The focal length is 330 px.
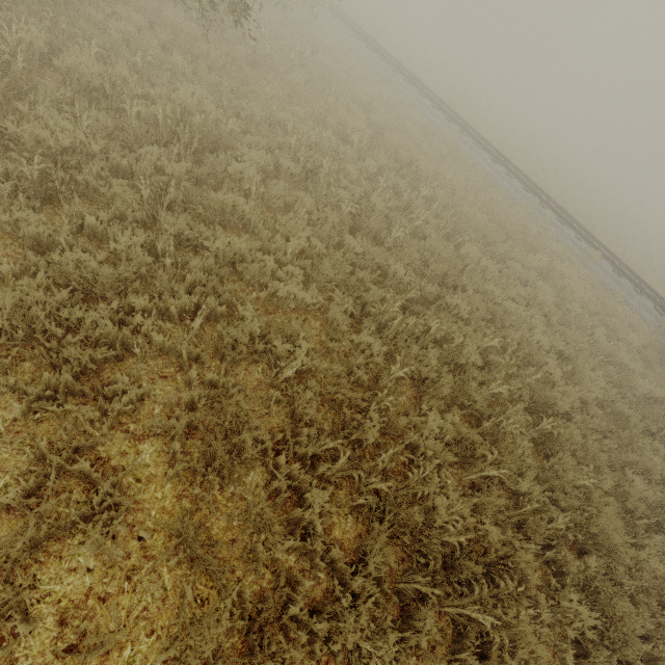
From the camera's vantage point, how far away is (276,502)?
3506 millimetres

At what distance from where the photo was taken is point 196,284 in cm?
436

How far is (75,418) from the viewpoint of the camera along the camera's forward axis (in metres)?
3.12

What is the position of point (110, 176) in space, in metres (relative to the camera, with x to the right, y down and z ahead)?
(-3.10, -2.19, 4.65)

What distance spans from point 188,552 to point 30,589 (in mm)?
1050

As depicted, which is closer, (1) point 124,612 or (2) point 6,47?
(1) point 124,612

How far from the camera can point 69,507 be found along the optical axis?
8.50 ft

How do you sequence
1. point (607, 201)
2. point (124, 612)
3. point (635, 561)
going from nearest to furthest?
point (124, 612) < point (635, 561) < point (607, 201)

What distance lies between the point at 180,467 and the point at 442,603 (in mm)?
3156

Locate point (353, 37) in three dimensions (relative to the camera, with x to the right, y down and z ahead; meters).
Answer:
(1.19, -16.39, 18.50)

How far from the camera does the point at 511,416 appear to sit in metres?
5.29

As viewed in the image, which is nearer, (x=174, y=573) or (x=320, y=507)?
(x=174, y=573)

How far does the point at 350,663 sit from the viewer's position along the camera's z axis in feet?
9.05

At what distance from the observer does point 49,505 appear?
2395 millimetres

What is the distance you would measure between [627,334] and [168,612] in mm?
14515

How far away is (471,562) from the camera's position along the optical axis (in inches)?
147

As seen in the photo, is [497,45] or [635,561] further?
[497,45]

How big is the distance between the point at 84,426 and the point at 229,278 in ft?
8.96

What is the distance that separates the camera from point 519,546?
14.6ft

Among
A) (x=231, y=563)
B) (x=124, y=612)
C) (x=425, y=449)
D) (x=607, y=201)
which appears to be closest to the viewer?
(x=124, y=612)

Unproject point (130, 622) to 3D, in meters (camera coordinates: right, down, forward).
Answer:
(-1.54, 2.22, 2.54)

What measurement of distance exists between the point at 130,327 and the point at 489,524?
4867 millimetres
